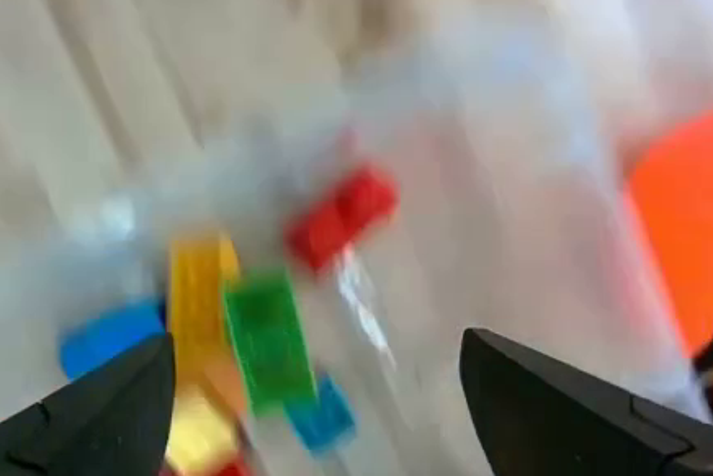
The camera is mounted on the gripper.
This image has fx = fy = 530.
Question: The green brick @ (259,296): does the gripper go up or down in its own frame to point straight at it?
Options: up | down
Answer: down

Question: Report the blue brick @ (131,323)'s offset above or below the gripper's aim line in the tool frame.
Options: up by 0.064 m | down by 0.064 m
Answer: down by 0.064 m

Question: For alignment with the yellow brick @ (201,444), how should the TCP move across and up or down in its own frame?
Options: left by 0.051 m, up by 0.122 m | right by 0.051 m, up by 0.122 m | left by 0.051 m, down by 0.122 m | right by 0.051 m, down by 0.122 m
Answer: left by 0.051 m, down by 0.122 m

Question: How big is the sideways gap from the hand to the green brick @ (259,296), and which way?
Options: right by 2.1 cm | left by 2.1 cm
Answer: left by 2.1 cm

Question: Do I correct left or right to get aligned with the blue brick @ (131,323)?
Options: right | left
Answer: left

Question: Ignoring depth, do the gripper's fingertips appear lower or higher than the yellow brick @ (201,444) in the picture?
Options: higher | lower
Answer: higher

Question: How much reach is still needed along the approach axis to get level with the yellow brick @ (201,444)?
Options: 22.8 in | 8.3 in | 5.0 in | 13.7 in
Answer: 5.0 in

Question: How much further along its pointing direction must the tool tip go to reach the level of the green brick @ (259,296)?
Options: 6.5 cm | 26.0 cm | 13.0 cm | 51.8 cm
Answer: 13.0 cm

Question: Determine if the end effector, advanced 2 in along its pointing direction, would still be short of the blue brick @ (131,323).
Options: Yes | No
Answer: Yes

